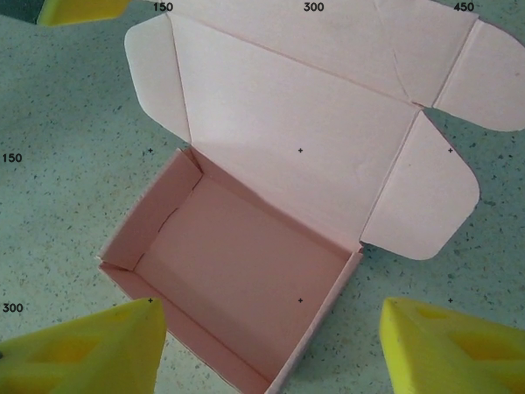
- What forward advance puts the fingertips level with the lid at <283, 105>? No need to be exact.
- Looking down the gripper's axis, the fingertips are behind the lid at <283, 105> by 11 cm.
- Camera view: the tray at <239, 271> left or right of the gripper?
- To line up with the tray at <239, 271>, the gripper must shift left.
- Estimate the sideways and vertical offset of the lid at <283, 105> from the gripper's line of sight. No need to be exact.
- To center the lid at <283, 105> on the tool axis, the gripper moves 1 cm to the right and 3 cm up.
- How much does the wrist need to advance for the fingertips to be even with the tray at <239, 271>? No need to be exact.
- The tray at <239, 271> lies ahead of the gripper tips, along the gripper axis, by 14 cm.
